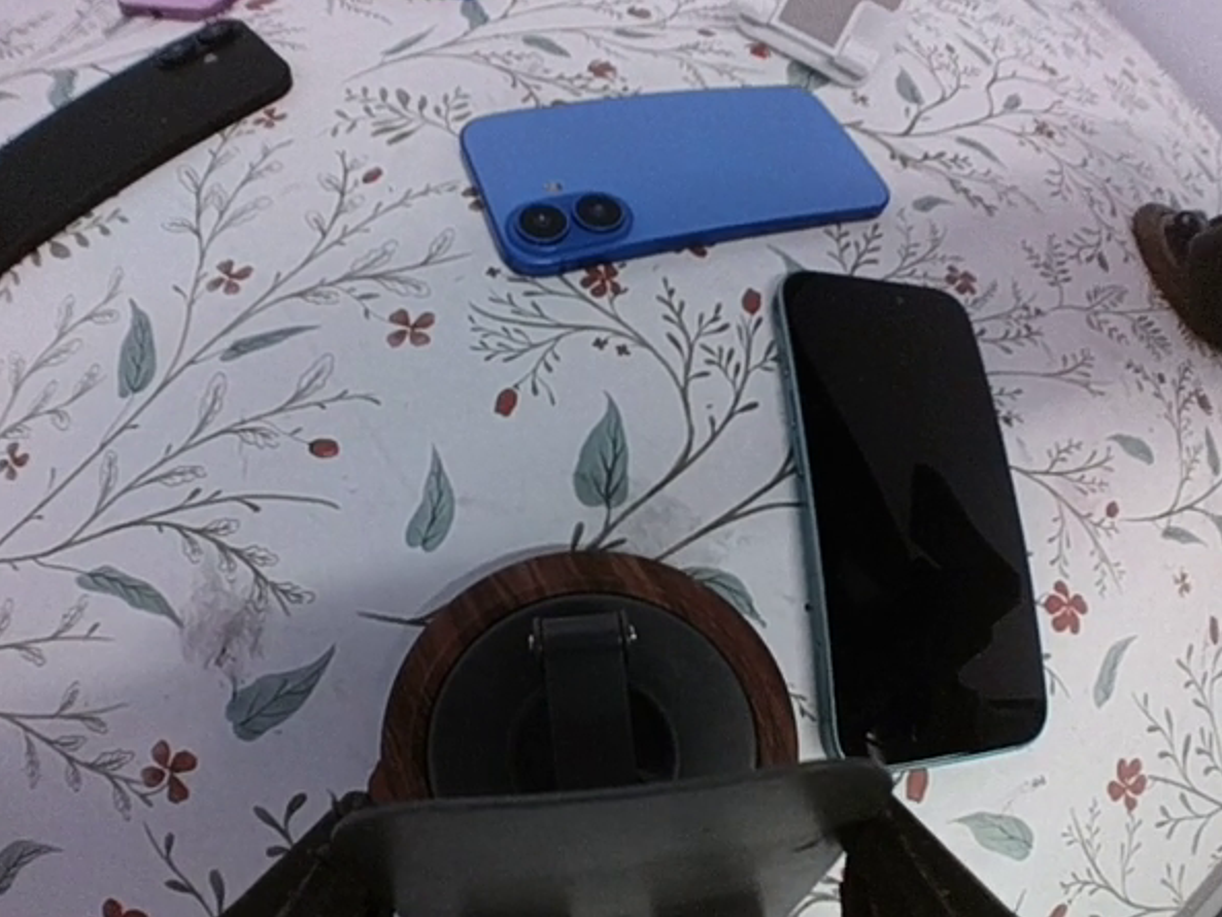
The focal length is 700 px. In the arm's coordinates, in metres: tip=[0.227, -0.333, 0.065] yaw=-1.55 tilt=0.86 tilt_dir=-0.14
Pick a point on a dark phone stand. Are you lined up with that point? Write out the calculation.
Dark phone stand: pixel (654, 843)
Going straight down, the gripper lands at: (616, 833)
Gap right in the image ≈ 0.000 m
Gap up in the image ≈ 0.001 m
Image right, in the arm's axes = (cos(yaw), sin(yaw)) = (cos(-1.55), sin(-1.55)) = (0.021, -1.000)
Image up, in the arm's axes = (-sin(yaw), cos(yaw)) = (1.000, 0.021)
Move = gap right · image right + gap up · image up = 0.000 · (0.021, -1.000) + 0.001 · (1.000, 0.021) = (0.001, 0.000) m
Goal = tip + move = (0.227, -0.333) + (0.001, 0.000) = (0.228, -0.333) m
Distance to move = √(0.001² + 0.000²) = 0.001 m
Lined up (within 0.02 m)? 0.001 < 0.02, so yes
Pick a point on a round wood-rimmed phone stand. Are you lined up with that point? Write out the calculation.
Round wood-rimmed phone stand: pixel (691, 631)
Going straight down, the gripper lands at: (616, 833)
Gap right in the image ≈ 0.025 m
Gap up in the image ≈ 0.039 m
Image right, in the arm's axes = (cos(yaw), sin(yaw)) = (cos(-1.55), sin(-1.55)) = (0.021, -1.000)
Image up, in the arm's axes = (-sin(yaw), cos(yaw)) = (1.000, 0.021)
Move = gap right · image right + gap up · image up = 0.025 · (0.021, -1.000) + 0.039 · (1.000, 0.021) = (0.040, -0.024) m
Goal = tip + move = (0.227, -0.333) + (0.040, -0.024) = (0.267, -0.357) m
Distance to move = √(0.040² + (-0.024)²) = 0.047 m
Lined up (within 0.02 m)? 0.047 ≥ 0.02, so no
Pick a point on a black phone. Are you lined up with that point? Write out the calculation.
Black phone: pixel (215, 75)
Going straight down, the gripper lands at: (616, 833)
Gap right in the image ≈ -0.148 m
Gap up in the image ≈ 0.237 m
Image right, in the arm's axes = (cos(yaw), sin(yaw)) = (cos(-1.55), sin(-1.55)) = (0.021, -1.000)
Image up, in the arm's axes = (-sin(yaw), cos(yaw)) = (1.000, 0.021)
Move = gap right · image right + gap up · image up = -0.148 · (0.021, -1.000) + 0.237 · (1.000, 0.021) = (0.234, 0.153) m
Goal = tip + move = (0.227, -0.333) + (0.234, 0.153) = (0.461, -0.180) m
Distance to move = √(0.234² + 0.153²) = 0.280 m
Lined up (within 0.02 m)? 0.280 ≥ 0.02, so no
